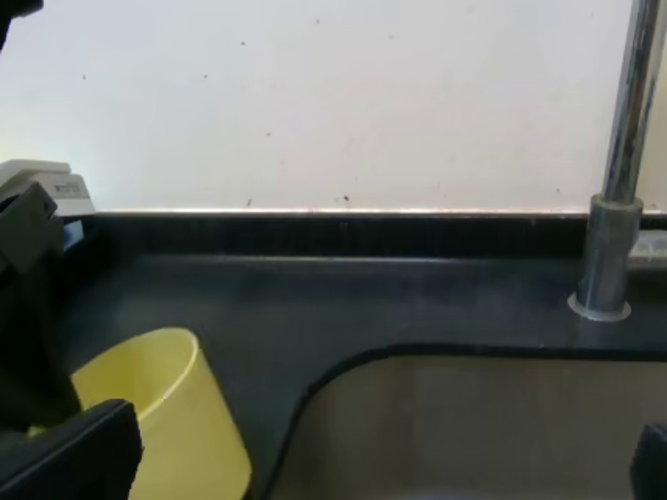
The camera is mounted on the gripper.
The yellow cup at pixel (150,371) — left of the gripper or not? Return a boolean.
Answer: True
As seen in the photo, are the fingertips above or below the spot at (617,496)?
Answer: Above
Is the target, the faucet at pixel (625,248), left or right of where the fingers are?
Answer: right
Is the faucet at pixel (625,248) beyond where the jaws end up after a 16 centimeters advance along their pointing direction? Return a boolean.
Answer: True
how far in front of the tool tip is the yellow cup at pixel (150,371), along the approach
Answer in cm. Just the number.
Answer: 9.9
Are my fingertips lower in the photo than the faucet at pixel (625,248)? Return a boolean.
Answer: True
